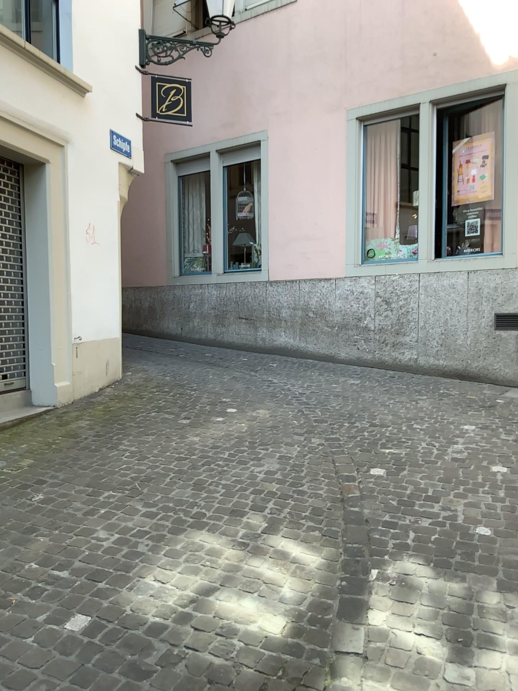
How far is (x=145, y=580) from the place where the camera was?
8.11 ft

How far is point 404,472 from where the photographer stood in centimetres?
370

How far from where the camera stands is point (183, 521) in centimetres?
304

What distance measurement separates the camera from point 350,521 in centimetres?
305

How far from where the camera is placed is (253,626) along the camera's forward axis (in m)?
2.18

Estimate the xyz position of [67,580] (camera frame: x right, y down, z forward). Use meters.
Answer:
(-0.83, 1.02, 2.47)

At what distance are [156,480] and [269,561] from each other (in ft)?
3.88

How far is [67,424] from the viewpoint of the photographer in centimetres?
475

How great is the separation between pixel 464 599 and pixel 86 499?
2.08 m

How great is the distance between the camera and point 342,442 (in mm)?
4305

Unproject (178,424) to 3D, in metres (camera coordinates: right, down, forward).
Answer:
(-0.68, 0.67, 4.75)

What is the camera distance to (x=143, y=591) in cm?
239

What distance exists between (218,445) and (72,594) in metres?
1.95

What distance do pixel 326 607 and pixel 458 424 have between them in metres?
2.74

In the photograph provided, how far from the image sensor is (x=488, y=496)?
129 inches

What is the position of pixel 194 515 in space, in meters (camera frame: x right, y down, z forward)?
(-0.36, 0.93, 3.11)

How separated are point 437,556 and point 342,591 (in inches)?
21.4
